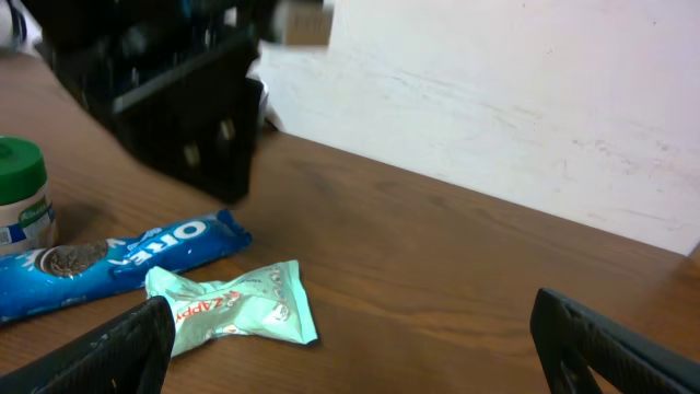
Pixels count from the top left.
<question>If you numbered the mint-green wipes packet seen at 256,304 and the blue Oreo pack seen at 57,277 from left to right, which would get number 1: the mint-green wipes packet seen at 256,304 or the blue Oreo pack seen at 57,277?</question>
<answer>The blue Oreo pack</answer>
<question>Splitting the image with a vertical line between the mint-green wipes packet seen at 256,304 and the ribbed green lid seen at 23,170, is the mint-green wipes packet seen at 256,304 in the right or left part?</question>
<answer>Right</answer>
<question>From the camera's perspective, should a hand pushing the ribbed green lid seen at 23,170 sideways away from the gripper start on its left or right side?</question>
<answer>Right</answer>
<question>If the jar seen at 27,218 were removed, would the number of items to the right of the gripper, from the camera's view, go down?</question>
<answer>No</answer>
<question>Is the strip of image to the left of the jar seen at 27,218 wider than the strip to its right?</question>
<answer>No</answer>
